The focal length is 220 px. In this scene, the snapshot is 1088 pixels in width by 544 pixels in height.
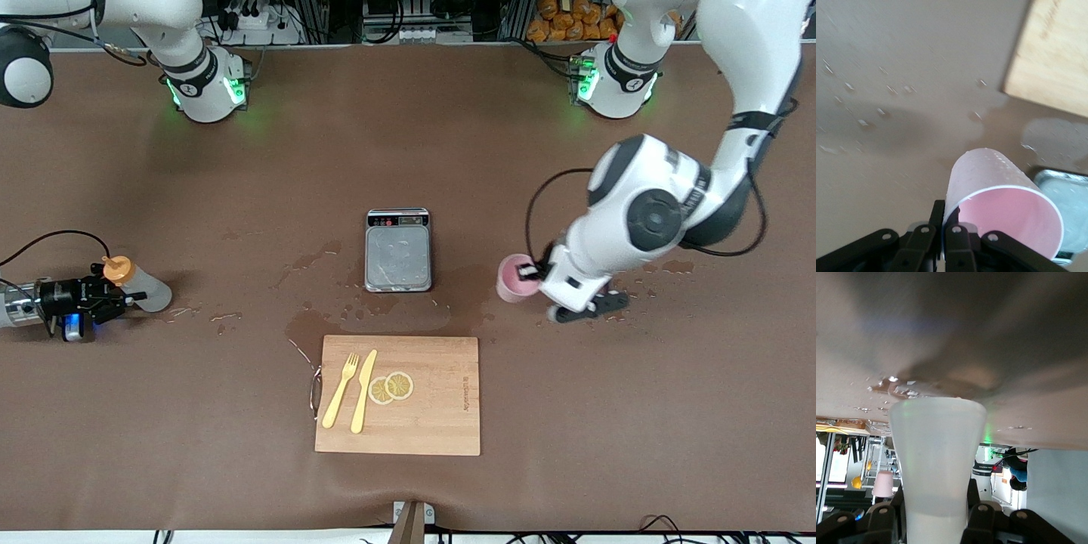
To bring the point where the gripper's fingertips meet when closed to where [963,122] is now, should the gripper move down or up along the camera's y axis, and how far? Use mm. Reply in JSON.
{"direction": "up", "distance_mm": 85}

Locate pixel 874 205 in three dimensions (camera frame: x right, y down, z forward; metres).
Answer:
(-0.137, 0.123, 0.390)

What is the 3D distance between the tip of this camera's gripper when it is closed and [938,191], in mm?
228

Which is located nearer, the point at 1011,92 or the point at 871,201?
the point at 1011,92

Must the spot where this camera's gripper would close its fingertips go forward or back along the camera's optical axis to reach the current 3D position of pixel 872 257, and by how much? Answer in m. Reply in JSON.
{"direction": "back", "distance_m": 0.064}

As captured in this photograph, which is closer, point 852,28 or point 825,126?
point 852,28

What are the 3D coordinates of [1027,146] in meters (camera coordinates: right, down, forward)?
(0.128, 0.019, 0.367)

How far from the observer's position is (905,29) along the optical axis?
299 mm

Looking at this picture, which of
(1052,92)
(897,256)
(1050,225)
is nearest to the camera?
(897,256)

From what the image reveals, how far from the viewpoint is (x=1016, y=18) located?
0.985 feet

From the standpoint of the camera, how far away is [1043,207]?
0.468ft

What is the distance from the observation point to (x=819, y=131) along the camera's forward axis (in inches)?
13.37

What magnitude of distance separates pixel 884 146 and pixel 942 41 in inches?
7.18

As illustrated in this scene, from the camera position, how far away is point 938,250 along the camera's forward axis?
0.415ft

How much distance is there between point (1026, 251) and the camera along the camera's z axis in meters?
0.097

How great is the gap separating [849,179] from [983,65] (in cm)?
28.5

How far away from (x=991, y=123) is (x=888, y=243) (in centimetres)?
27.2

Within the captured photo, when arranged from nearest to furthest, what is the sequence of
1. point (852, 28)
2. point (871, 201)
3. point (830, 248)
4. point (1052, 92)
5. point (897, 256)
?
point (897, 256) < point (852, 28) < point (1052, 92) < point (871, 201) < point (830, 248)

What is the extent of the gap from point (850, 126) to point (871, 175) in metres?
0.090

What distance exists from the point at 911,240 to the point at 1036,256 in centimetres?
5.8

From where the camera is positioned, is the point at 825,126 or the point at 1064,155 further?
the point at 1064,155

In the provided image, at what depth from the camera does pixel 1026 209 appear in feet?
0.551

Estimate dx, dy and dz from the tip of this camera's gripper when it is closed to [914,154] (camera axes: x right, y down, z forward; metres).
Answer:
(-0.057, -0.033, 0.198)

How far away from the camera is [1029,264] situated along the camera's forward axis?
0.291 ft

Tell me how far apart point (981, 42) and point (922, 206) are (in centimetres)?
29.0

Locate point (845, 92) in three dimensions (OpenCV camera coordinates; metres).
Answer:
(-0.154, -0.064, 0.323)

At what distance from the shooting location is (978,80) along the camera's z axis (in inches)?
12.84
